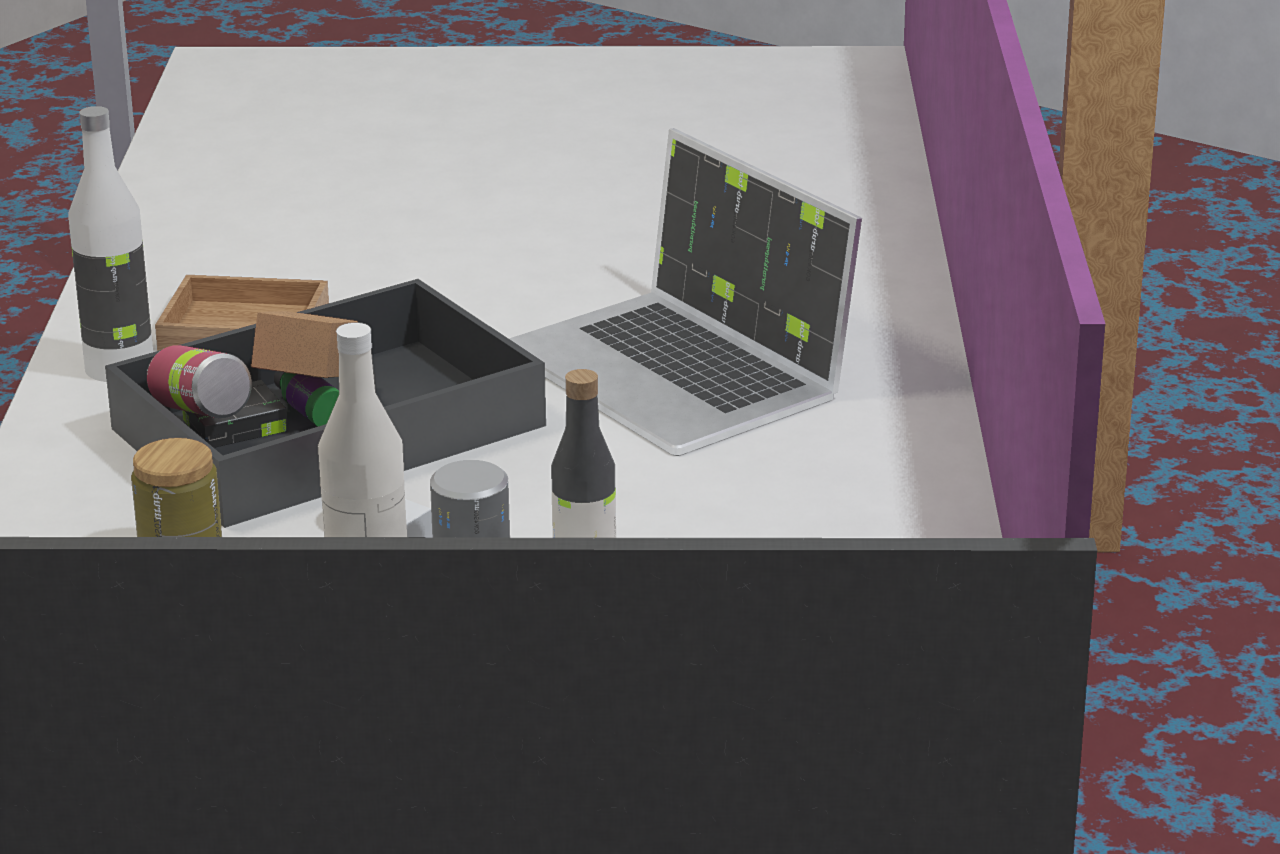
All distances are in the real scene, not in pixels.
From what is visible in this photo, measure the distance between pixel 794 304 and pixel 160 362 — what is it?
680mm

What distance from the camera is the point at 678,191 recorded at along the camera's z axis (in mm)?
3217

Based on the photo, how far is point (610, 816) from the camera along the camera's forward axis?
7.951 ft

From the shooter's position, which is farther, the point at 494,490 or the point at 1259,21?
the point at 1259,21

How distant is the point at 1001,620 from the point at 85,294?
3.947ft

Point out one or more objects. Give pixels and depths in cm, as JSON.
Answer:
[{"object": "bottle", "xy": [308, 395], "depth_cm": 299.8}, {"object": "box", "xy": [245, 422], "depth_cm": 297.7}]

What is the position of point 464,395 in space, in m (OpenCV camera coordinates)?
(-0.181, -0.032, 2.939)

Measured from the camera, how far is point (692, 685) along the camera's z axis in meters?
2.362

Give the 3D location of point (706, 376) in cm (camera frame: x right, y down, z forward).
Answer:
(7.2, -5.5, 309.3)

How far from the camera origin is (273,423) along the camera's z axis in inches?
117.85

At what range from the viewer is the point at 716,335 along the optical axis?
10.441ft

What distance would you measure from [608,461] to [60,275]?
2768 millimetres

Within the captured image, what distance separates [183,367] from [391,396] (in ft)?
0.862

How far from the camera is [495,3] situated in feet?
21.332

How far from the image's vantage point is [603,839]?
2435mm

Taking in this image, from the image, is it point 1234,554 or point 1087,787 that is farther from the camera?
point 1234,554

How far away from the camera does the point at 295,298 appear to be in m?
3.280

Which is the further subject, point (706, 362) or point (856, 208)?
point (856, 208)
